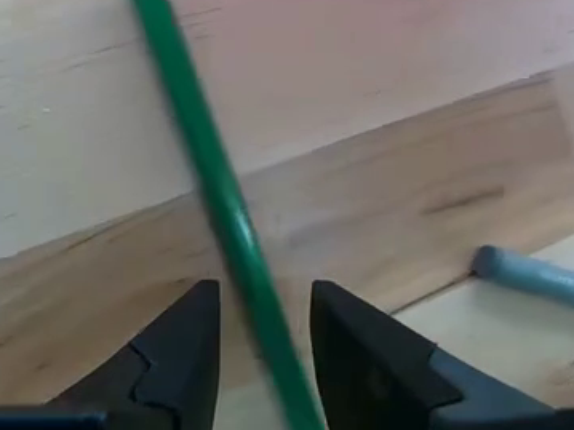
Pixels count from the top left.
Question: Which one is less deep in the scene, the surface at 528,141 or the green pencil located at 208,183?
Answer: The green pencil located at 208,183

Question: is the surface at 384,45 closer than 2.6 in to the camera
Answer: Nope

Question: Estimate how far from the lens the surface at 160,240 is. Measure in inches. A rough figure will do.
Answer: 4 in

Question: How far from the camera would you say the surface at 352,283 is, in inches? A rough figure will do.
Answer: 5 in

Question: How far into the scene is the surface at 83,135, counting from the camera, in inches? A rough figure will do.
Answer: 4 in

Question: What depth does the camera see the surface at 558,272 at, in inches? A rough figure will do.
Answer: 6 in

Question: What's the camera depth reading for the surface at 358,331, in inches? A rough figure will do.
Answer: 3 in

